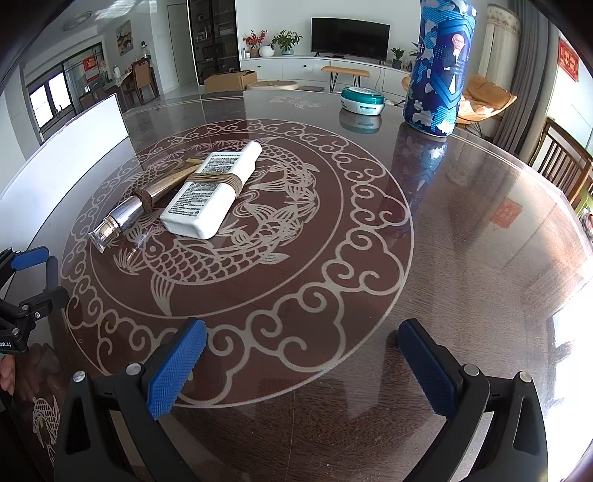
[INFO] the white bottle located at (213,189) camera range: 154 mm.
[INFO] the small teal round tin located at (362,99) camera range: 277 mm.
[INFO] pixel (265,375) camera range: 100 mm.
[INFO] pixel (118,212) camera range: 139 mm.
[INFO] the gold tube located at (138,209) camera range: 152 mm.
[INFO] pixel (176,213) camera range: 141 mm.
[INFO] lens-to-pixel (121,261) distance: 139 mm.
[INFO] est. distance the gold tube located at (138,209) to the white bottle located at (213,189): 72 mm.
